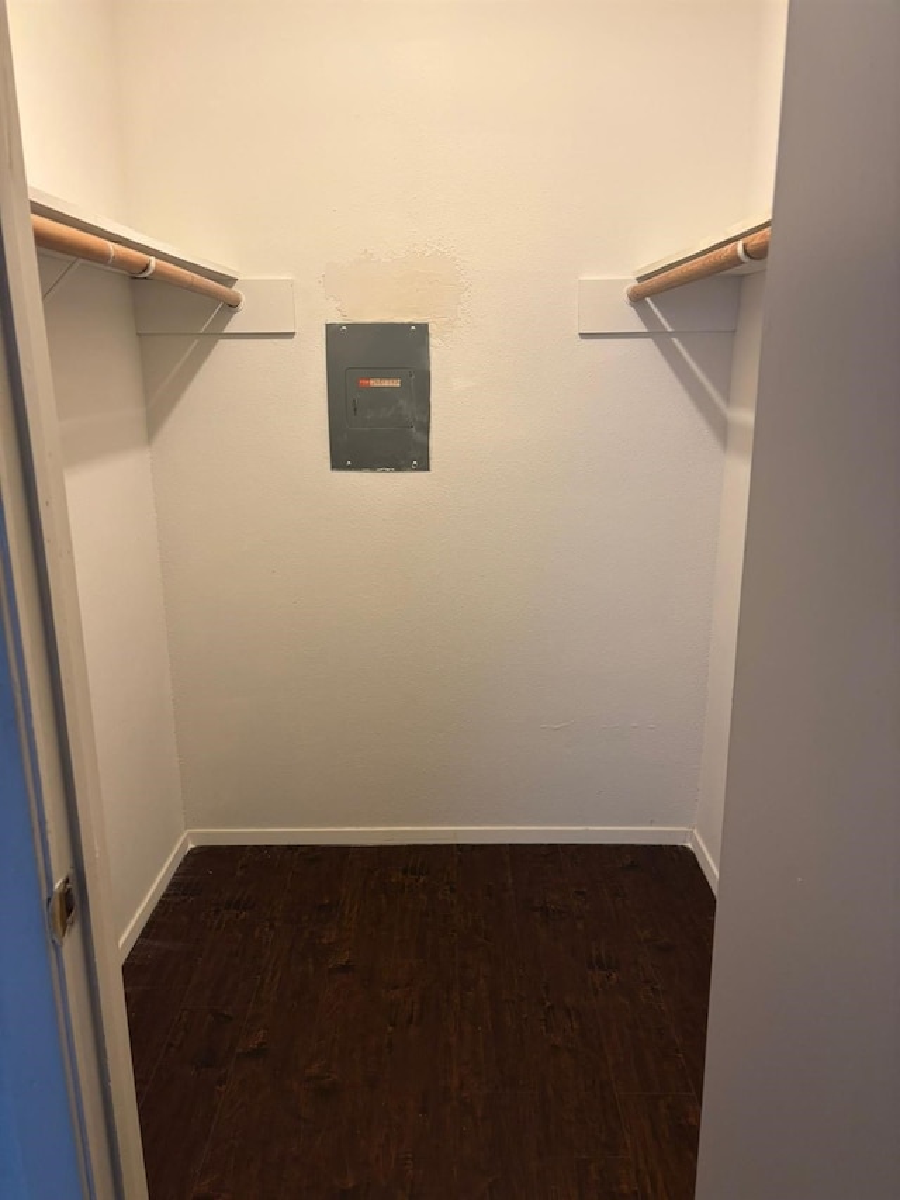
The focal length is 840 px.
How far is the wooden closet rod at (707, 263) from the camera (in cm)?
186.0
